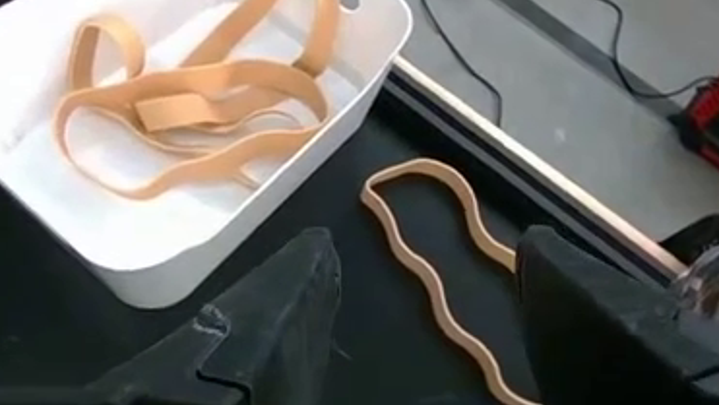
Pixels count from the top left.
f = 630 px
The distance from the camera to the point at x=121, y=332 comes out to 30 cm.
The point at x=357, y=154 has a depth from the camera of 37 cm.
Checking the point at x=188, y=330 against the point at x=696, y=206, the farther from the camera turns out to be the point at x=696, y=206.
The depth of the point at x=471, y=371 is 33 cm.
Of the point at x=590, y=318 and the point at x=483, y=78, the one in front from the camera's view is the point at x=590, y=318.
